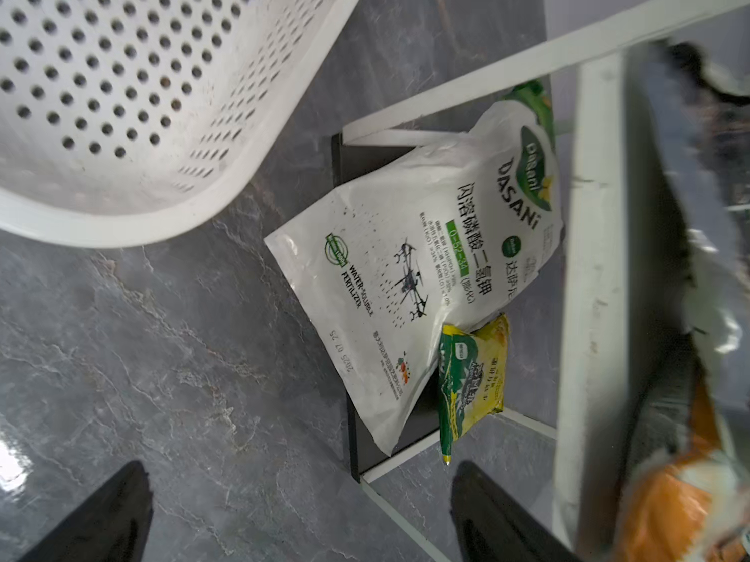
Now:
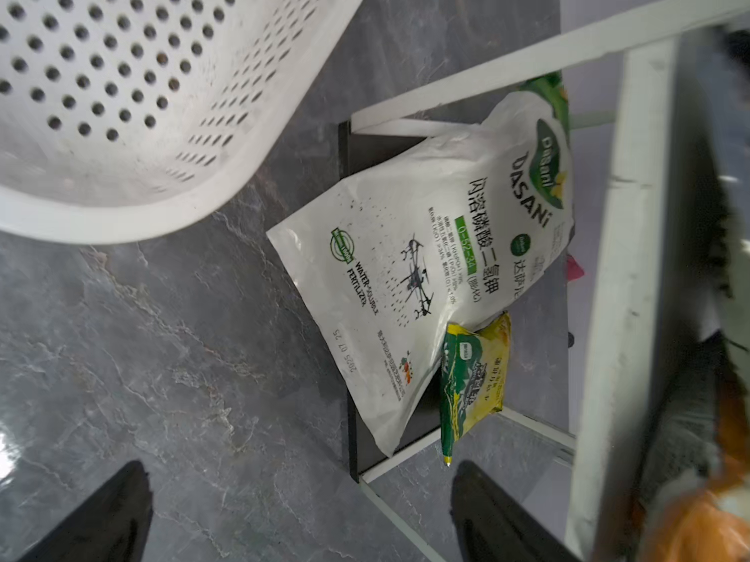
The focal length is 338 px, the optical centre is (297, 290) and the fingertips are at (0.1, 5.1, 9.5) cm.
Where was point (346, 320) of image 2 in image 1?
[342, 321]
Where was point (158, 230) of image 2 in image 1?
[161, 235]
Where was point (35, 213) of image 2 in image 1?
[51, 221]
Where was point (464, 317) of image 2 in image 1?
[458, 318]
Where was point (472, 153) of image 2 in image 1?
[459, 160]
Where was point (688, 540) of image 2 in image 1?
[654, 511]
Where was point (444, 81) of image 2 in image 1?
[425, 94]
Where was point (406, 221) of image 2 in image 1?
[398, 225]
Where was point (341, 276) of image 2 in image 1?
[336, 280]
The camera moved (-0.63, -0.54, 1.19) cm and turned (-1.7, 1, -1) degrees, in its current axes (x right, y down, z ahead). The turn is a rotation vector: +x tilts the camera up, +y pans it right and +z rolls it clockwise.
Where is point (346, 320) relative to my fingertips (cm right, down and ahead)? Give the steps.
Match in image 1: (342, 321)
Lens distortion: small
Without the rotation = (342, 321) rotated by (1.7, -1, 1) degrees = (335, 312)
Disparity in x = 335 - 346 = -11 px
Pixels from centre = 335 - 297 = 38 px
Depth = (focal length * move right - pixels from centre * move ahead) / disparity = (338 * (-0.63) - 38 * 1.19) / (-11) = (-212.94 - 45.22) / (-11) = -258.16 / (-11) = 23.5 cm
Right of the camera ~ 3.4 cm
Down from the camera ~ 1.9 cm
Offset = (right, down, depth) - fingertips = (3.4, 1.9, 23.5) - (0.1, 5.1, 9.5) = (3.3, -3.2, 14.0) cm
If I closed now, would that point be between the fingertips? no
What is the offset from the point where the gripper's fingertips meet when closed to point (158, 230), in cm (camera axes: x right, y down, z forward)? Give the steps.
Match in image 1: (161, 235)
Lens distortion: small
Without the rotation = (161, 235) rotated by (1.7, -1, 1) degrees = (154, 222)
Disparity in y = 222 - 230 = -8 px, too small to triangulate
Depth by eye ~ 12.0 cm
Right of the camera = (x - centre x) * depth / focal length = (158 - 297) * 12.0 / 338 = -4.9 cm
Down from the camera = (y - centre y) * depth / focal length = (230 - 290) * 12.0 / 338 = -2.1 cm
Offset = (right, down, depth) - fingertips = (-4.9, -2.1, 12.0) - (0.1, 5.1, 9.5) = (-5.0, -7.2, 2.5) cm
If I closed now, would that point be between the fingertips? no
